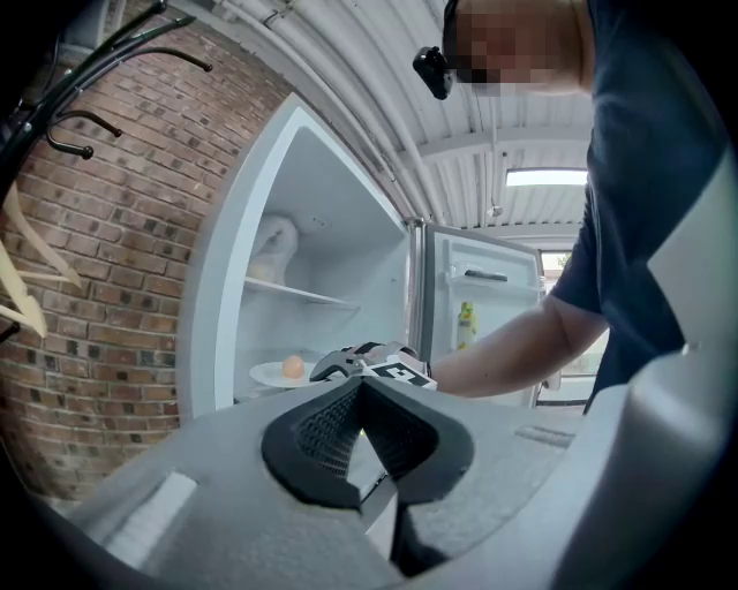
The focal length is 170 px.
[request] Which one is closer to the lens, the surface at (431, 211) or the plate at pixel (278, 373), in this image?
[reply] the plate at pixel (278, 373)
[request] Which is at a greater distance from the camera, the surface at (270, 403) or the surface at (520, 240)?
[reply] the surface at (520, 240)
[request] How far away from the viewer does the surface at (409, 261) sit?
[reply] 52.2 centimetres
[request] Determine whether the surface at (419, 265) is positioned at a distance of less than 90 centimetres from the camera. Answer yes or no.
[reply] yes
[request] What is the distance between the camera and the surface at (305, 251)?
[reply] 67.2 centimetres
